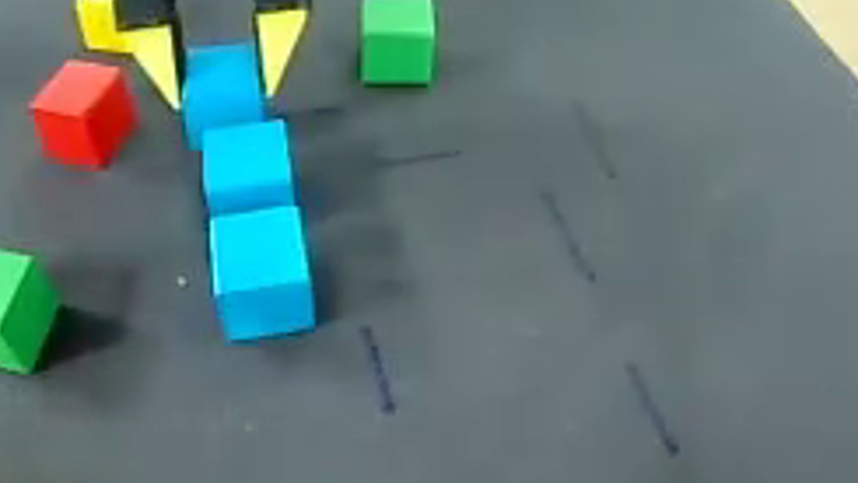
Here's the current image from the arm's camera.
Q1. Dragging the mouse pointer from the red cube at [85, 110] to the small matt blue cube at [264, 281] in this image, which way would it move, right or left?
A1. Right

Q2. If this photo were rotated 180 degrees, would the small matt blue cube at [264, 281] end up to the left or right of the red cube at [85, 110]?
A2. Left

